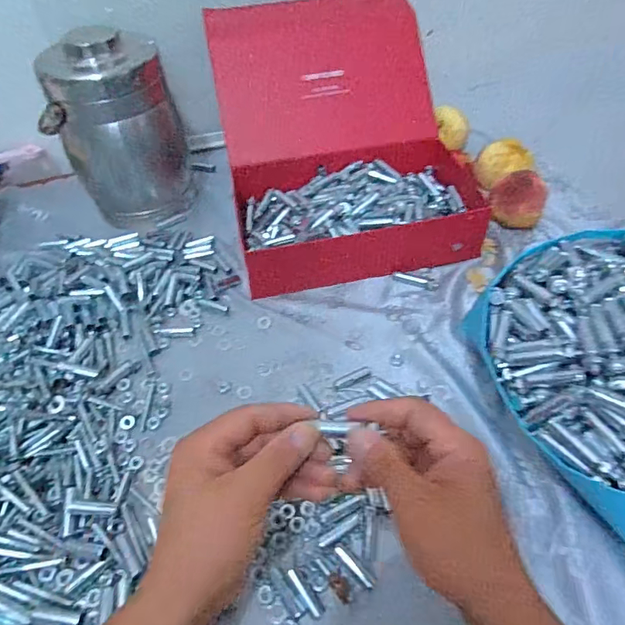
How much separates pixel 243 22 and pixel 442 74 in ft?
1.421

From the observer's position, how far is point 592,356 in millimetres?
363

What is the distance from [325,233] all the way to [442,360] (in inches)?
7.77

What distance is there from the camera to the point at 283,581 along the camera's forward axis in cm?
37.7

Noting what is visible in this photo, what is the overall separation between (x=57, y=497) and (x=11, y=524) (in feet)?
0.125

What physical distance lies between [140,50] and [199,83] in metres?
0.247

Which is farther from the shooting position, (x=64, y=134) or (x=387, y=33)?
(x=387, y=33)

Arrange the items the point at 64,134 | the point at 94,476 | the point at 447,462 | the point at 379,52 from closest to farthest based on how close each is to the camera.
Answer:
the point at 447,462 → the point at 94,476 → the point at 64,134 → the point at 379,52

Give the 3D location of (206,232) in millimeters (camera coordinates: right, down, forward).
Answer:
(-150, -113, 663)

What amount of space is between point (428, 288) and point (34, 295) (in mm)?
468

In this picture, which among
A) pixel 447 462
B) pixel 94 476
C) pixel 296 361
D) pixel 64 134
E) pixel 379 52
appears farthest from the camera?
pixel 379 52

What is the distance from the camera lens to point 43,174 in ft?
2.500

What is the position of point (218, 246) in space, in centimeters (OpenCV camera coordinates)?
(-12.9, -9.1, 64.2)

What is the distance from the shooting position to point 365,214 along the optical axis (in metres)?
0.585

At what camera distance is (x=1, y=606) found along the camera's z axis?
360mm

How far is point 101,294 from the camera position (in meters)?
0.566

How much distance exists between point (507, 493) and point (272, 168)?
1.579 ft

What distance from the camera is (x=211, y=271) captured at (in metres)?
0.601

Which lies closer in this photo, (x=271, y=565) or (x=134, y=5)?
(x=271, y=565)

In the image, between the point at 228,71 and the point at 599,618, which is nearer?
the point at 599,618

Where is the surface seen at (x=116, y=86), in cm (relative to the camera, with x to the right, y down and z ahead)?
(-23.9, -27.6, 56.6)

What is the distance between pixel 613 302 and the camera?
390mm

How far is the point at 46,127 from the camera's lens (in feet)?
1.937
